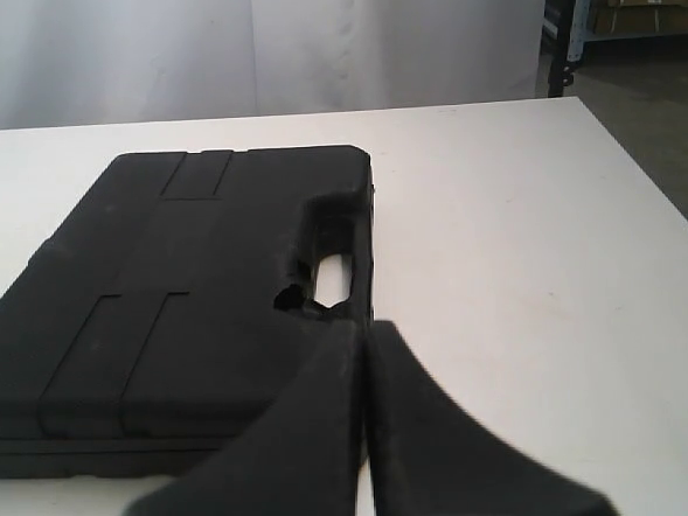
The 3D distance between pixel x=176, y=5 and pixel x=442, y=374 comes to 23.8 inches.
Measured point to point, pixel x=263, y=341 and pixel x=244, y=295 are 1.5 inches apart.
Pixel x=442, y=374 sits 13.6 inches from the camera.
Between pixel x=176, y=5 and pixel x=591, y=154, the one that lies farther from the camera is pixel x=176, y=5.
